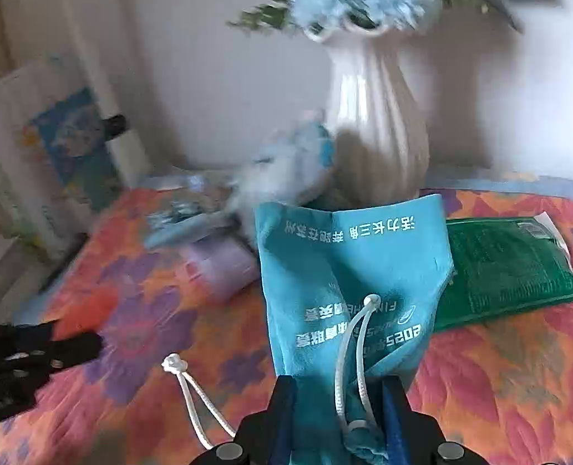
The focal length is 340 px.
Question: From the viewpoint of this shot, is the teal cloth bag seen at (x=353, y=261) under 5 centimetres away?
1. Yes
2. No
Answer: 2. No

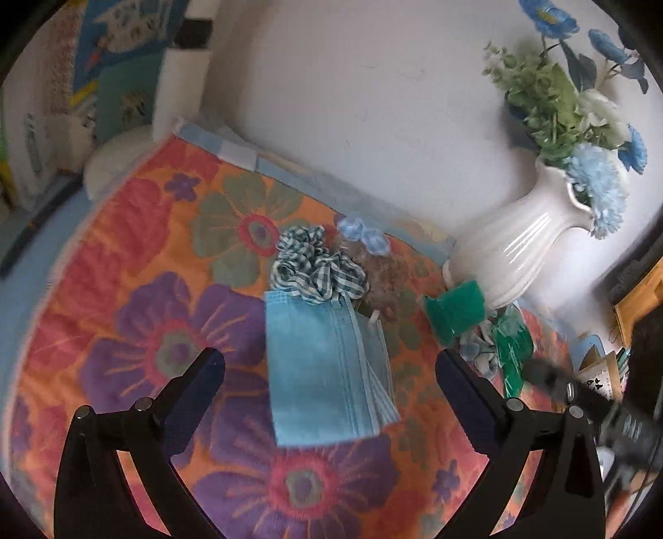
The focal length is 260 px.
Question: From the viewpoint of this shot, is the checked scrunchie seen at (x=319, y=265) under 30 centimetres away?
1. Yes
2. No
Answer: 1. Yes

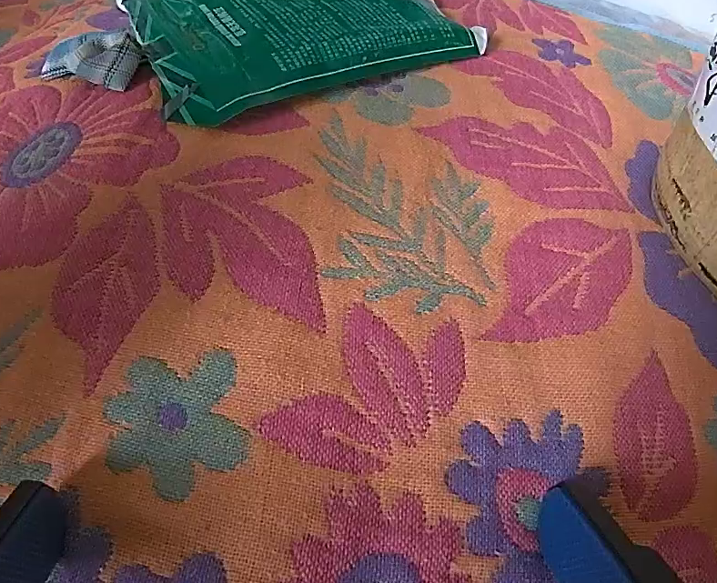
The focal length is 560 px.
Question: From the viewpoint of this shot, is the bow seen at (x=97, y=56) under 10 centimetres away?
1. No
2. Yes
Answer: 1. No

